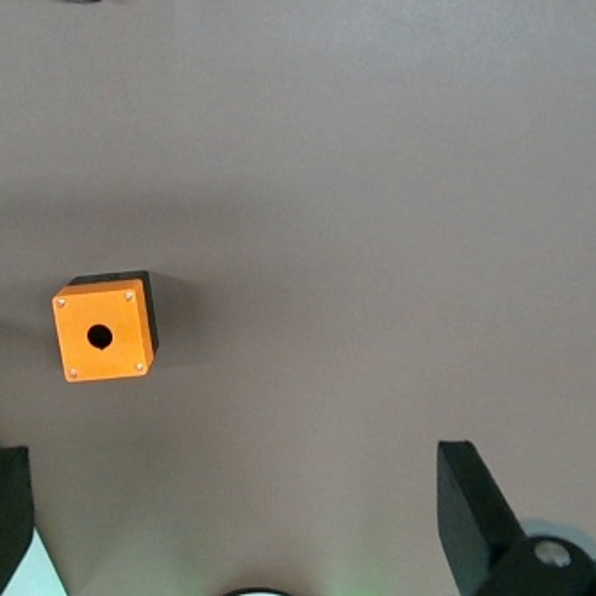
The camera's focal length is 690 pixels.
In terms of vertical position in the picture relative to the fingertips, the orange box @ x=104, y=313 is further up.
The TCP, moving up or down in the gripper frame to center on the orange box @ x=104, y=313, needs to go 8 centimetres down.
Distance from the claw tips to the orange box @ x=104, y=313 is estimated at 45 centimetres.
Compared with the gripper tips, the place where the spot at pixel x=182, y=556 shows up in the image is lower.
